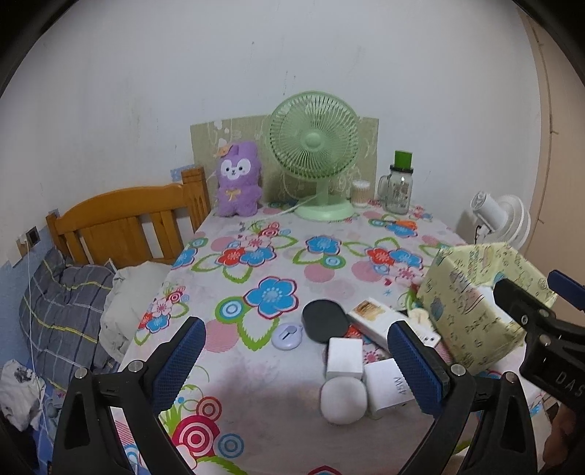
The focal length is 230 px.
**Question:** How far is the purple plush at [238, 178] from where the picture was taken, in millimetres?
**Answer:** I'd estimate 577 mm.

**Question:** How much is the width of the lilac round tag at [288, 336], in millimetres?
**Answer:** About 39 mm.

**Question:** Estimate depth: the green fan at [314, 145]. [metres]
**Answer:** Its depth is about 0.436 m.

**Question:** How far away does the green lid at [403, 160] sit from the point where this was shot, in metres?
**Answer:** I'd estimate 0.534 m.

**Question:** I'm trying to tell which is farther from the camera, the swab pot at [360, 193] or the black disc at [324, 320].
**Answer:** The swab pot is further.

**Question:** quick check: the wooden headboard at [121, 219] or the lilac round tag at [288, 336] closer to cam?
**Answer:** The closer one is the lilac round tag.

